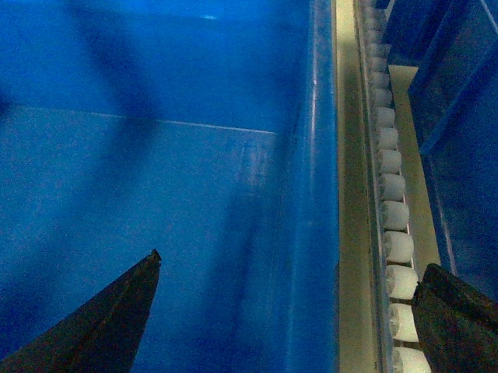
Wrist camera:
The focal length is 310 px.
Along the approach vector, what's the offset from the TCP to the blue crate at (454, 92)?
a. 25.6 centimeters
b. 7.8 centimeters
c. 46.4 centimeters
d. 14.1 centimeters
a
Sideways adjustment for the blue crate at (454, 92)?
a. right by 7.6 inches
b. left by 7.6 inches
a
